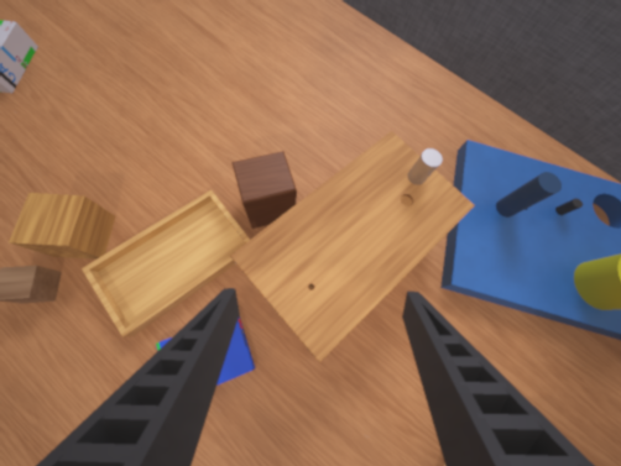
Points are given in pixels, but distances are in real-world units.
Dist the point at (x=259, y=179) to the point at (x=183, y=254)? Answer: about 0.10m
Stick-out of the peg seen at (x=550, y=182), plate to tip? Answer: about 0.05m
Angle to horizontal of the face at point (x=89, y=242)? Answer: about 90°
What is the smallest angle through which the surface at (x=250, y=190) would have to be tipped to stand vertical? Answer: about 90°
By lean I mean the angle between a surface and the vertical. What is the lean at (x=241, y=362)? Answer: about 90°
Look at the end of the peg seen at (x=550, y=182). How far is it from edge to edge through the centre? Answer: about 0.02m
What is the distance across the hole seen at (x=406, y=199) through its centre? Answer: about 0.01m
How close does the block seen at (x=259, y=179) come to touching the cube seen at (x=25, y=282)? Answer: about 0.16m
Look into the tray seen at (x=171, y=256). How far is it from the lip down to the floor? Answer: about 0.01m
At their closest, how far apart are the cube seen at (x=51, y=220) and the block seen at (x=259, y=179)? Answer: about 0.11m
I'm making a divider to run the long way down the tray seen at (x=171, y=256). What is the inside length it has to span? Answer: about 0.11m
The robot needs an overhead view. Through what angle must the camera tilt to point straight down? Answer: about 20°
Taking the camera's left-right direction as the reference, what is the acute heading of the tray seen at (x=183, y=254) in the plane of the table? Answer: about 39°
